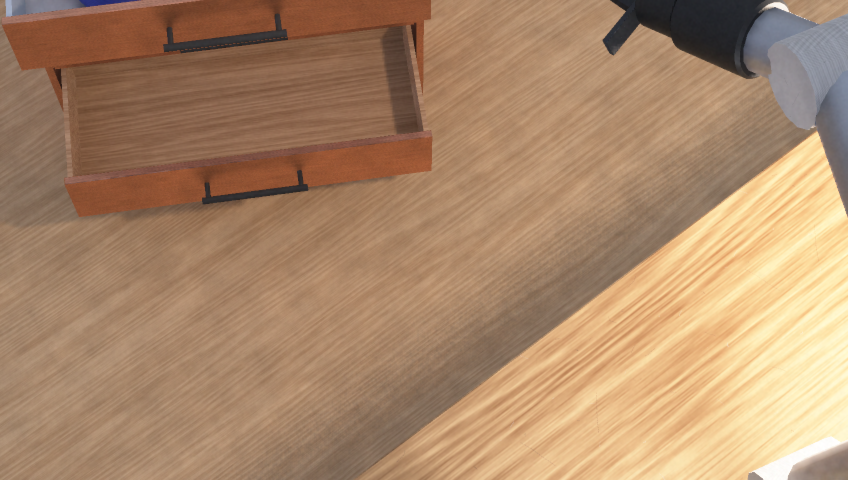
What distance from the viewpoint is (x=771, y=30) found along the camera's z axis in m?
1.279

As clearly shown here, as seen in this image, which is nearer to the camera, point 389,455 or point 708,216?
point 389,455

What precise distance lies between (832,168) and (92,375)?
1.641 m

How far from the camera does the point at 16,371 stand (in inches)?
102.01

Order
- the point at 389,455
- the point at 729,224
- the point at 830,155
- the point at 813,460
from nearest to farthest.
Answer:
the point at 830,155 < the point at 813,460 < the point at 389,455 < the point at 729,224

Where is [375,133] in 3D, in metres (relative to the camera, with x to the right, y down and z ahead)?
(-0.080, -0.176, 2.609)

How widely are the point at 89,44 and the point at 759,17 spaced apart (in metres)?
1.138

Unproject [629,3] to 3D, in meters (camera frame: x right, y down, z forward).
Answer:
(0.180, -0.207, 1.388)

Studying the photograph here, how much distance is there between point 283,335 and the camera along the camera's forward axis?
262.0 cm

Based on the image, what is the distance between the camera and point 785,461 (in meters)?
1.419

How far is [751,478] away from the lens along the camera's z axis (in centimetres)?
143.5

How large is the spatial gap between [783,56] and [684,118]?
5.096ft

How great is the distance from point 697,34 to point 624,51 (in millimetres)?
1546

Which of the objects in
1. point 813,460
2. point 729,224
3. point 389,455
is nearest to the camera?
point 813,460

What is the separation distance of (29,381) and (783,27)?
1658 mm

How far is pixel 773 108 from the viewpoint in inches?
110.37

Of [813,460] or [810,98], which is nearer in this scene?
[810,98]

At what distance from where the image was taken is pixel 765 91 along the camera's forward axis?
9.245 feet

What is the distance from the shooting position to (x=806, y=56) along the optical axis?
123.0 centimetres

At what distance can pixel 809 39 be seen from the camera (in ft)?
4.073

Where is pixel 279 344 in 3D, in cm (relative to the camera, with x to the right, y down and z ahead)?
(-23.9, 17.3, 261.3)

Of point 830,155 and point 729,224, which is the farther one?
point 729,224

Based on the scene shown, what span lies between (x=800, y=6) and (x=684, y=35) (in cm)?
164.9
